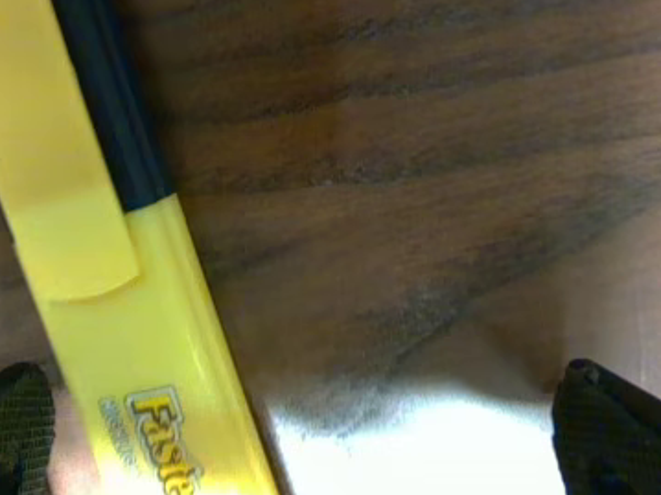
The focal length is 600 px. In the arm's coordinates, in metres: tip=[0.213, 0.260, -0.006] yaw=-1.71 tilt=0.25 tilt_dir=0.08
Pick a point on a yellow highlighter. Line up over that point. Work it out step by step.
Yellow highlighter: pixel (43, 76)
Where the gripper would land: (299, 388)
Offset right in the image ≈ -0.034 m
Offset up in the image ≈ 0.052 m
Image right, in the arm's axes = (cos(yaw), sin(yaw)) = (cos(-1.71), sin(-1.71)) = (-0.139, -0.990)
Image up, in the arm's axes = (-sin(yaw), cos(yaw)) = (0.990, -0.139)
Move = offset right × image right + offset up × image up = -0.034 × (-0.139, -0.990) + 0.052 × (0.990, -0.139) = (0.056, 0.026) m
New position = tip + move = (0.213, 0.260) + (0.056, 0.026) = (0.269, 0.286) m
Length of the move = √(0.056² + 0.026²) = 0.062 m
Lined up before the move (within 0.02 m)? 0.062 ≥ 0.02, so no
